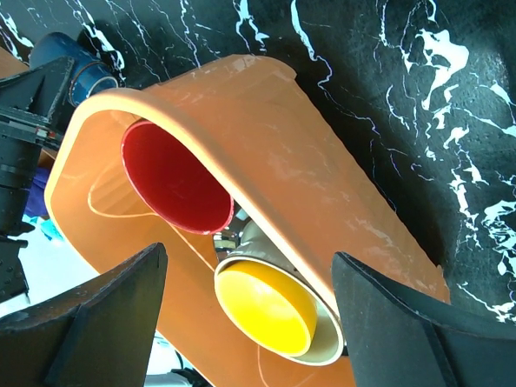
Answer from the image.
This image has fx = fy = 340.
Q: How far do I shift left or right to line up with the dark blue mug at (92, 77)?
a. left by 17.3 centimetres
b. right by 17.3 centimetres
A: a
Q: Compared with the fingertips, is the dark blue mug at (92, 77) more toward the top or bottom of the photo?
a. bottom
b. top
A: b
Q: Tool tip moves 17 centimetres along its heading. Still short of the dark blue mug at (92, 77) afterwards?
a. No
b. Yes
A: b
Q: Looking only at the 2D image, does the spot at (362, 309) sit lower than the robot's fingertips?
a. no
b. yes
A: b
